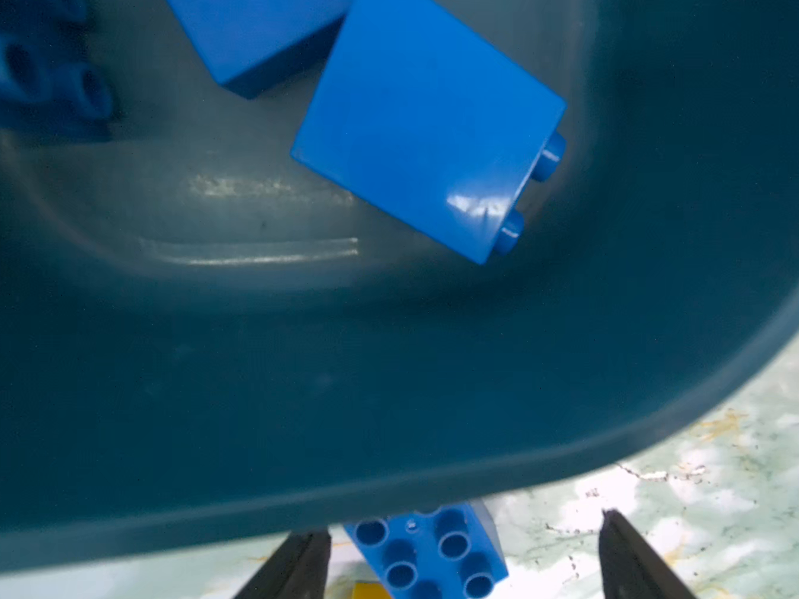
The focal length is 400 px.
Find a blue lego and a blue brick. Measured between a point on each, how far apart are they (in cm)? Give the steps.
Blue lego: pixel (427, 130), depth ~ 7.2 cm
Blue brick: pixel (0, 19), depth ~ 6.5 cm
Offset across the image ~ 7.0 cm
Depth offset = 7.2 - 6.5 = 0.7 cm
Total distance = sqrt(offset across the image**2 + depth offset**2) = sqrt(7.0**2 + 0.7**2) = 7.0 cm
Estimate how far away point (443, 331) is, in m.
0.083
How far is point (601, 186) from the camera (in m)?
0.099
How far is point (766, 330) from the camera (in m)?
0.053
